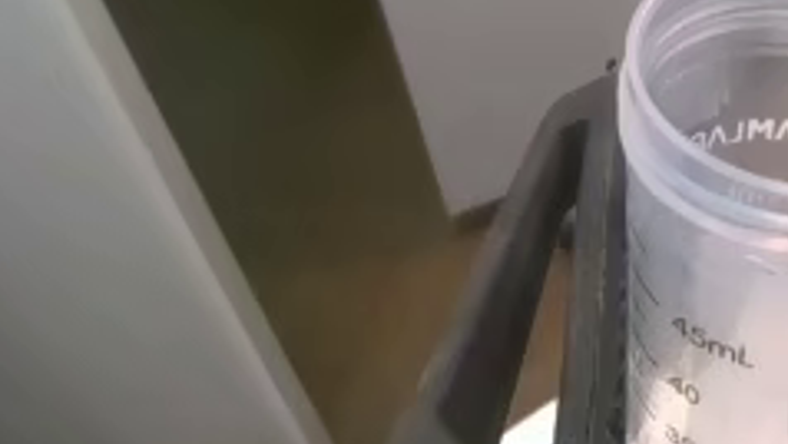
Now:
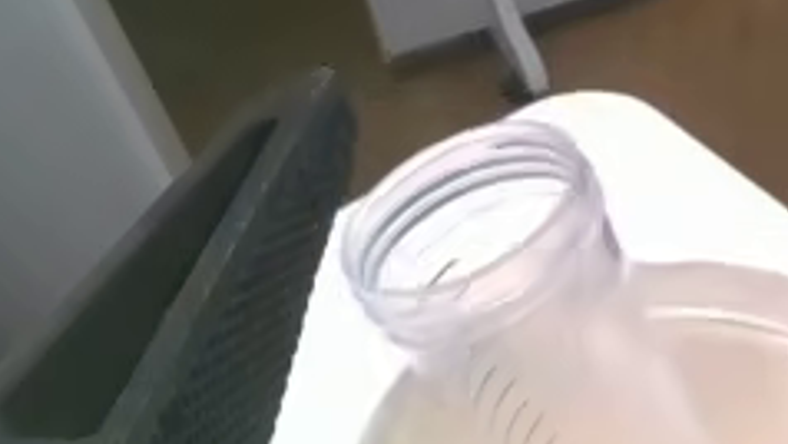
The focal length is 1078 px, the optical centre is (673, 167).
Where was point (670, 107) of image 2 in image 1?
hidden
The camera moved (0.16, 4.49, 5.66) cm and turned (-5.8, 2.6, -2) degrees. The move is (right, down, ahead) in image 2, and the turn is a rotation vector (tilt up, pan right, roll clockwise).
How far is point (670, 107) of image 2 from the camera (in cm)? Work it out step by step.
Same point in image 1: hidden, so can't triangulate
Depth ~ 136.5 cm
